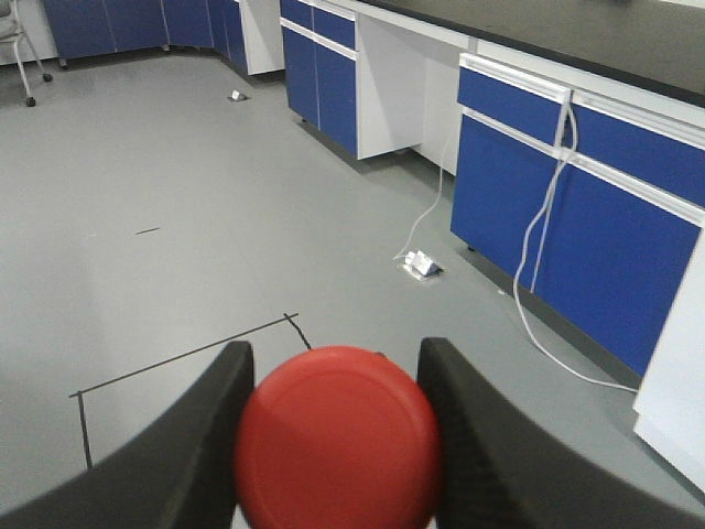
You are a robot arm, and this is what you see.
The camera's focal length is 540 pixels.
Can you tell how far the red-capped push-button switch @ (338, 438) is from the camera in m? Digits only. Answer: 0.10
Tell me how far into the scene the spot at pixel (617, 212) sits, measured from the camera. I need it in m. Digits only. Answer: 1.24
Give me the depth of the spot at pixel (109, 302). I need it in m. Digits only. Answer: 1.72
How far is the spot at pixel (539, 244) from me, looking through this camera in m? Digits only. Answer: 1.49
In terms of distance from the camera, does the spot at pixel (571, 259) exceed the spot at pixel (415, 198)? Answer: No.
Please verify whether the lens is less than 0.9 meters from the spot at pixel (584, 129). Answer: No.
